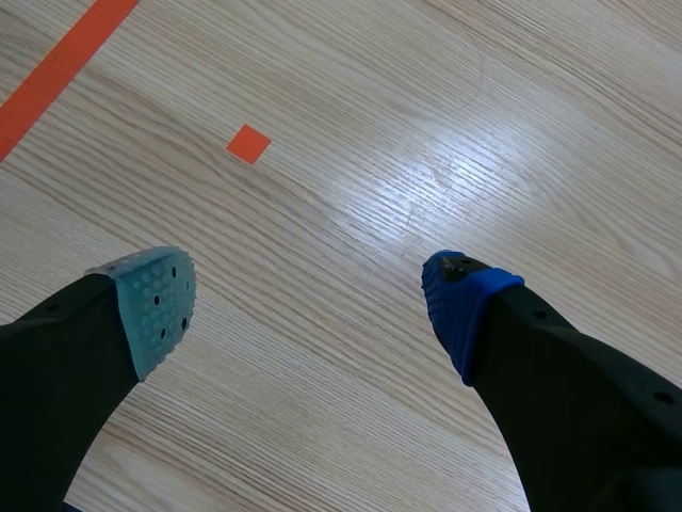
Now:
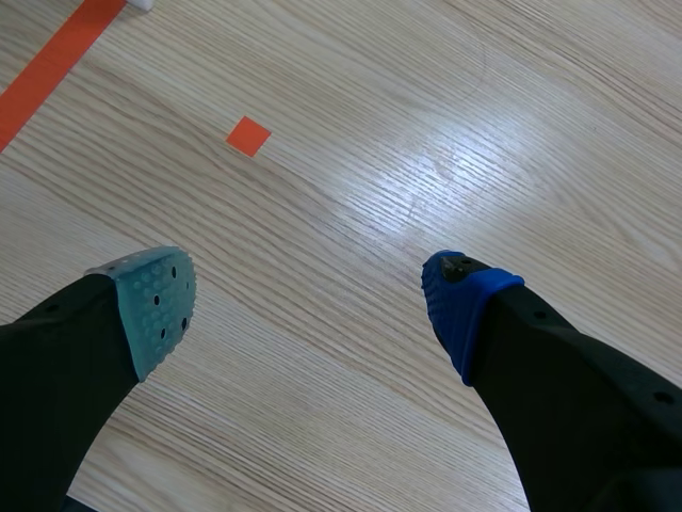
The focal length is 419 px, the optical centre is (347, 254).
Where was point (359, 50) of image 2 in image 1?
[358, 60]
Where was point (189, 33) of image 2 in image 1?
[190, 42]
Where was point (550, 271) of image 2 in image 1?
[547, 278]
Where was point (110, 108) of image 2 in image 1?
[112, 116]
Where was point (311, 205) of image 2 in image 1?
[311, 212]
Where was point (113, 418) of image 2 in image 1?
[112, 423]
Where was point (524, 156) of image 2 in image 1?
[522, 164]
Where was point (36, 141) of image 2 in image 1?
[38, 148]
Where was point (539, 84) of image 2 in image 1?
[536, 94]
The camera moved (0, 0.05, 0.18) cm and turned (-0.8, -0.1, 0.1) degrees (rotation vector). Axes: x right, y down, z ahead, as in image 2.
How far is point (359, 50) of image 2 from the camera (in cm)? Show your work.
Match in image 1: (358, 60)
Lens distortion: small
Without the rotation = (358, 60) rotated by (0.8, 0.1, -0.1) degrees = (358, 53)
Shift in y = 53 - 50 = 3 px, too small to triangulate
Estimated depth: about 27.7 cm
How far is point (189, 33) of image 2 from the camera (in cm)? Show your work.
Match in image 1: (190, 42)
Lens distortion: small
Without the rotation = (190, 42) rotated by (0.8, 0.1, -0.1) degrees = (189, 35)
Shift in y = 35 - 33 = 2 px, too small to triangulate
Estimated depth: about 25.7 cm
